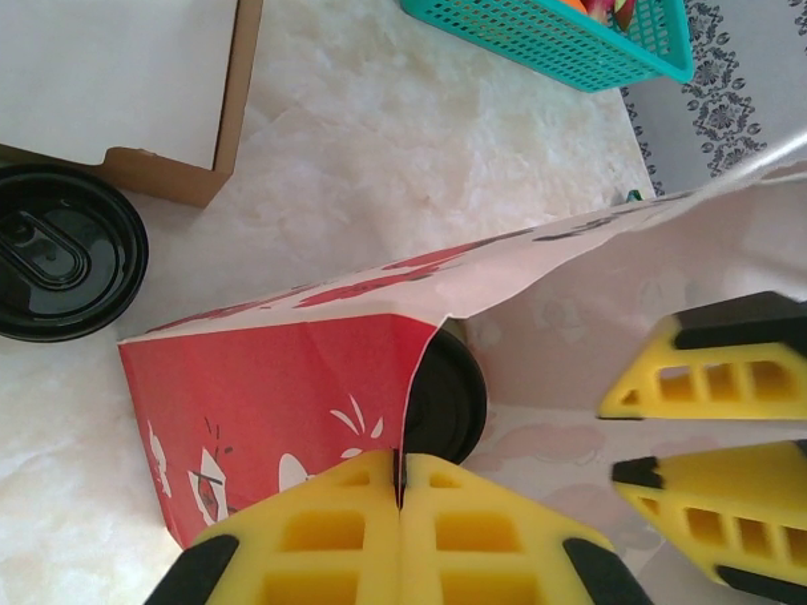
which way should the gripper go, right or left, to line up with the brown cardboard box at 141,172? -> left
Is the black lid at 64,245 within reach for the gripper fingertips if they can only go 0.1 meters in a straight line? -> no
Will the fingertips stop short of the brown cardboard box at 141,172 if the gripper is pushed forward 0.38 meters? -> no
